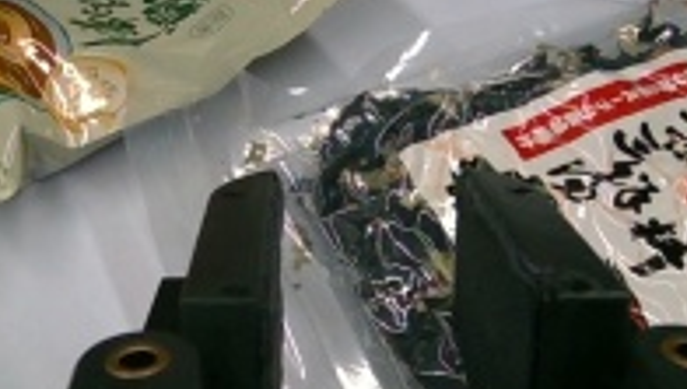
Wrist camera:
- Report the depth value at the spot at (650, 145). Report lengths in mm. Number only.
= 238
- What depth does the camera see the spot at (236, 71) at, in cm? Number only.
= 24.4
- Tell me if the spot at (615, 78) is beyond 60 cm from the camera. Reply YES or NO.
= NO
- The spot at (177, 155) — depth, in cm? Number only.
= 24.9
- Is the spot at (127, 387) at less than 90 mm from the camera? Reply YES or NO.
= YES
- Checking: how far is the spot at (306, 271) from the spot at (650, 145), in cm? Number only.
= 11.3
